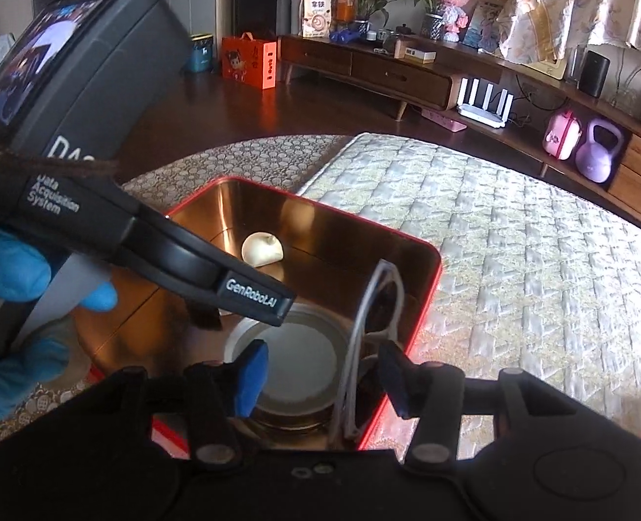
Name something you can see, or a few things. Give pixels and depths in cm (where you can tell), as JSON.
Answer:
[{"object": "lid", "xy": [298, 361], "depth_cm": 20.5}, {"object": "sunglasses", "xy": [372, 341]}]

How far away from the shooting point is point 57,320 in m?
0.116

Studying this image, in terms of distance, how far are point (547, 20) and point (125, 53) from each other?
1816 millimetres

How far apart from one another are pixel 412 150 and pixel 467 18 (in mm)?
1631

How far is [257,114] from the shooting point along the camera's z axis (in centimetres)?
181.5

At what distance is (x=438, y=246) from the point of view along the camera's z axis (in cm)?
33.1

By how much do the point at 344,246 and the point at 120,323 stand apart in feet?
0.577

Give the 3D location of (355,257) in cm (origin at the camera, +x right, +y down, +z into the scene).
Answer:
(2.6, -0.2, 27.2)

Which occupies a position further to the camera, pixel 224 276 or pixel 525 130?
pixel 525 130

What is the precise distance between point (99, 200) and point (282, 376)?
0.141 meters

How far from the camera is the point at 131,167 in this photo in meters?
1.430

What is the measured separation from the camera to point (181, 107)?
6.315ft

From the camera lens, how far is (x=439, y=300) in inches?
11.11

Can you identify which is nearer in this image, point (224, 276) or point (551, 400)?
point (551, 400)

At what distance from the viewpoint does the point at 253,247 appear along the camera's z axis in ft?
0.889

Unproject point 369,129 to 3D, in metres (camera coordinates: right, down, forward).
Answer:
(0.237, -0.642, 1.704)

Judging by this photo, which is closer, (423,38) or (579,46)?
(579,46)

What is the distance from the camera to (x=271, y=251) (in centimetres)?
27.2
